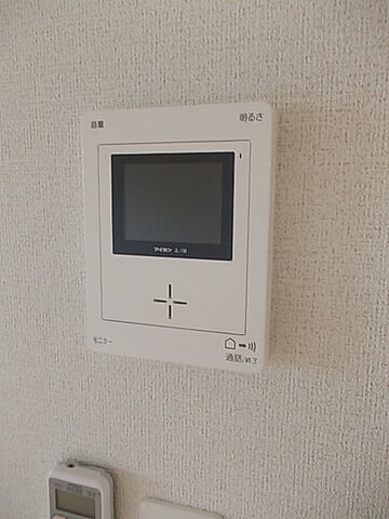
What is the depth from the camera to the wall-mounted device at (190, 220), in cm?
29.6
